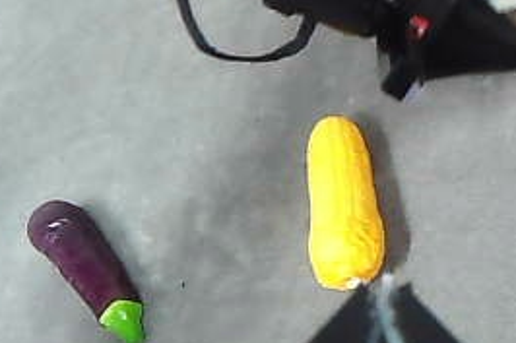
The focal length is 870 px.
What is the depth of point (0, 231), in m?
0.754
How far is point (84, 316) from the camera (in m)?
0.647
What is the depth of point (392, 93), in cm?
44.6
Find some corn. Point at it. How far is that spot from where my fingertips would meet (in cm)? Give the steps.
Where the fingertips would meet: pixel (389, 303), depth ≈ 13.4 cm
Corn: pixel (346, 225), depth ≈ 51.6 cm
Ahead = object depth − fingertip depth = 51.6 − 13.4 = 38.2 cm
Right of the fingertips ≈ -2.6 cm
Down from the fingertips ≈ 2.8 cm
Distance = √(ahead² + right² + down²) = √(38.2² + (-2.6)² + 2.8²) = 38.4 cm
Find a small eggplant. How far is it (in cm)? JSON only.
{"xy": [61, 229], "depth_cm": 65.3}
